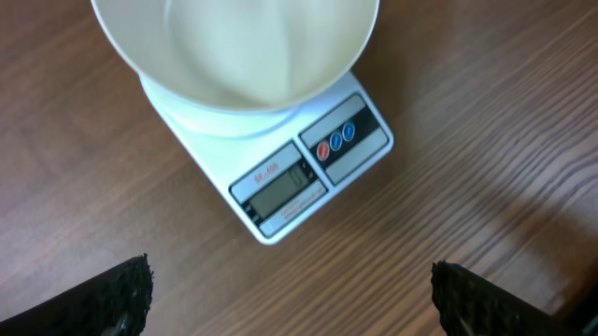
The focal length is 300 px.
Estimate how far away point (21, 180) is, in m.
0.24
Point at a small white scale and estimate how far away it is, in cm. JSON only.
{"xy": [278, 160], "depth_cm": 25.2}
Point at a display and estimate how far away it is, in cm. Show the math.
Position in the image: (290, 183)
Edges: (256, 210), (303, 172)
Apparent size = √((303 - 256)² + (210 - 172)²) = 60 px
True size ≈ 5.0 cm
Depth = focal length × true size / apparent size = 300 × 5.0 / 60 = 25.0 cm
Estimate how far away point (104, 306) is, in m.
0.07
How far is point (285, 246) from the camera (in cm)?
26.9
